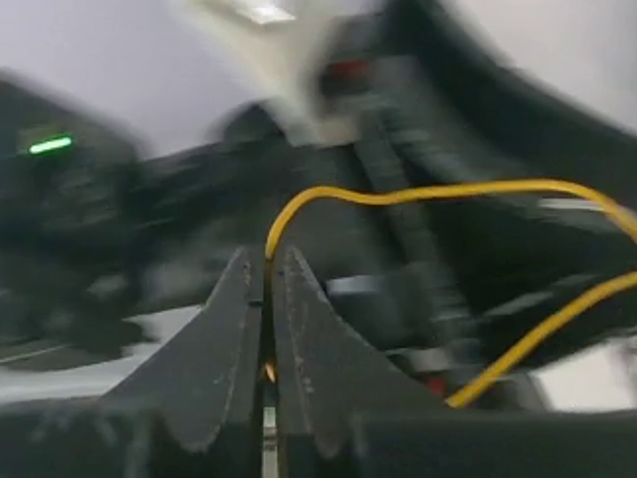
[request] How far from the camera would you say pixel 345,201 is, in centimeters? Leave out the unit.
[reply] 21.7
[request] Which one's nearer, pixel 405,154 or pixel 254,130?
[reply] pixel 405,154
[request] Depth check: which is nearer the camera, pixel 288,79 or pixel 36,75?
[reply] pixel 288,79
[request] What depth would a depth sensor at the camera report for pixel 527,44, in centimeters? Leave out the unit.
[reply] 37.0
